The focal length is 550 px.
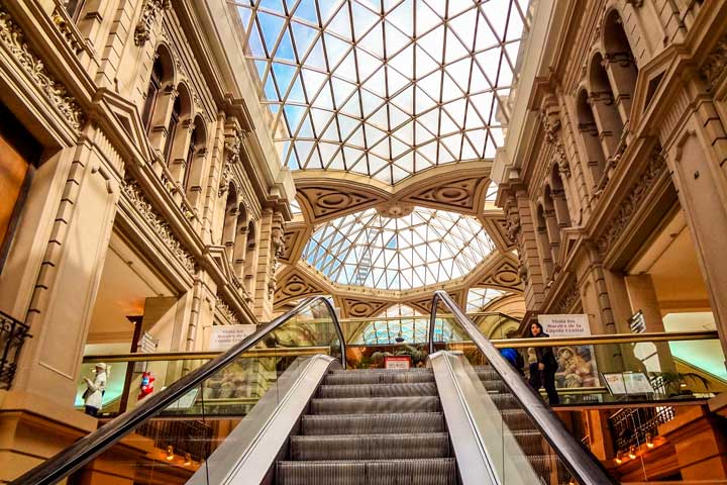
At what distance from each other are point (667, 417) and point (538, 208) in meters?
13.4

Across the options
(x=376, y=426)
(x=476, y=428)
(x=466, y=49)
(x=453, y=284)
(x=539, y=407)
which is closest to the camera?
(x=539, y=407)

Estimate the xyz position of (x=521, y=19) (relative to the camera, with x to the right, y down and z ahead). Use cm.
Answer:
(661, -931, 2320)

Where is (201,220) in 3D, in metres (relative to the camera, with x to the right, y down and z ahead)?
(-4.70, -0.63, 16.09)

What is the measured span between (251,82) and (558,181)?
1211 centimetres

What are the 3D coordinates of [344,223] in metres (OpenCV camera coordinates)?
(-1.42, -1.42, 42.12)

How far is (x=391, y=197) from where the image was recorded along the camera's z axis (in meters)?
34.0

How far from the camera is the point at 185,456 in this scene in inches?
147

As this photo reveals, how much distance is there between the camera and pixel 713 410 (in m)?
8.88

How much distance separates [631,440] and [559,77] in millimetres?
11796

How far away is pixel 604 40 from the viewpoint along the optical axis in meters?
14.0

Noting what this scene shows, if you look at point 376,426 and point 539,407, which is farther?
point 376,426

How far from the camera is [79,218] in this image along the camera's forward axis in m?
9.48

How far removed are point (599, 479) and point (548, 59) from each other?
1795 cm

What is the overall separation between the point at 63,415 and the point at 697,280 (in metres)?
16.1

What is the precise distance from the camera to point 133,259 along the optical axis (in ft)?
43.3

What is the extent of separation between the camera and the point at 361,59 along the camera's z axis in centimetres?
2773

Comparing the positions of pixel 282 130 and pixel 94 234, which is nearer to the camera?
pixel 94 234

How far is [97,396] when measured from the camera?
9.53m

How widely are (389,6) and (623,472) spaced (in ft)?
72.0

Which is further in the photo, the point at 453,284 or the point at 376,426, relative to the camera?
the point at 453,284

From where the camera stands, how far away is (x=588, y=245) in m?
15.1

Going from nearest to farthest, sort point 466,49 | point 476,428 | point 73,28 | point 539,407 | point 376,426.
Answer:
point 539,407 < point 476,428 < point 376,426 < point 73,28 < point 466,49
